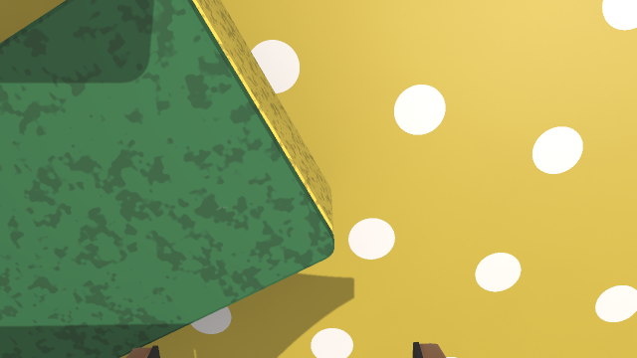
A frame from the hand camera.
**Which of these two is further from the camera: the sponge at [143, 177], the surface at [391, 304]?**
The farther one is the surface at [391, 304].

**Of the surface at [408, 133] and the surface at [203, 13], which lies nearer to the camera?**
The surface at [203, 13] is nearer the lens.

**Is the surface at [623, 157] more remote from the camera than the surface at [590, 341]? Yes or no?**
No

